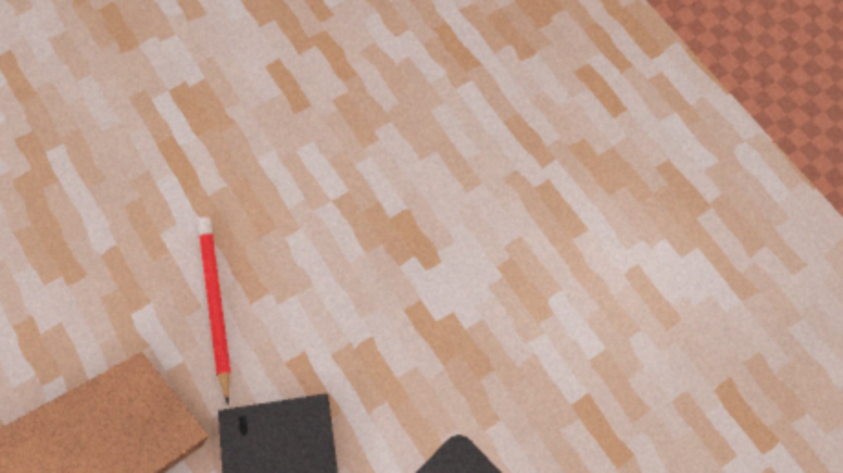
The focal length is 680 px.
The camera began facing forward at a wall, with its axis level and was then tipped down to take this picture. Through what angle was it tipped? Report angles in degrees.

71°

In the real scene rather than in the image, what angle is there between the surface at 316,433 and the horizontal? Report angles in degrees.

0°

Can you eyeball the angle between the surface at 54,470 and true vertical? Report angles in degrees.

56°

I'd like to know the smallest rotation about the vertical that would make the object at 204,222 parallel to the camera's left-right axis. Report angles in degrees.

77°

